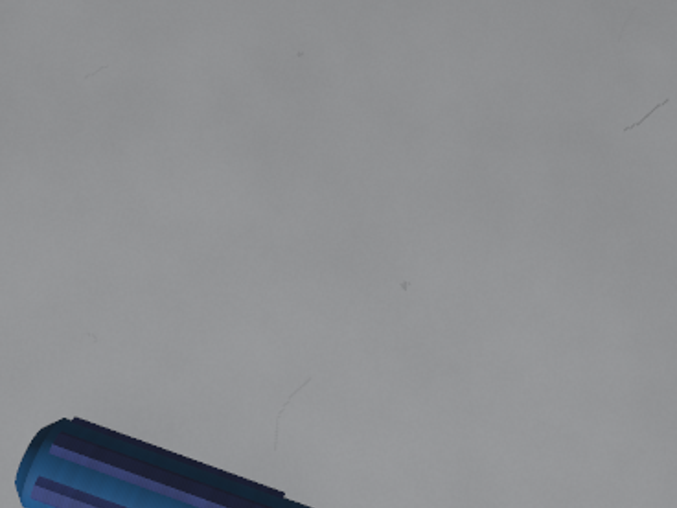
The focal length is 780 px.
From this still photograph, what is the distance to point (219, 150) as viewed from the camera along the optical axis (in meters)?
0.18

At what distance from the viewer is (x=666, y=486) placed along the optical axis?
7.06 inches

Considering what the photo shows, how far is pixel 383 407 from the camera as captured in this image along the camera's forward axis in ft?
0.58

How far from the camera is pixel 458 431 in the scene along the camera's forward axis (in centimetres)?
17.8

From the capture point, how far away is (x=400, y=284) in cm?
18.2

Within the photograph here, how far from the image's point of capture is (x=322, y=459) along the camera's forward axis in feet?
0.57

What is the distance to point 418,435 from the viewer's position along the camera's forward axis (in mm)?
177

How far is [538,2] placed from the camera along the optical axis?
0.20m

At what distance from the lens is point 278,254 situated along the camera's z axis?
18.1 centimetres
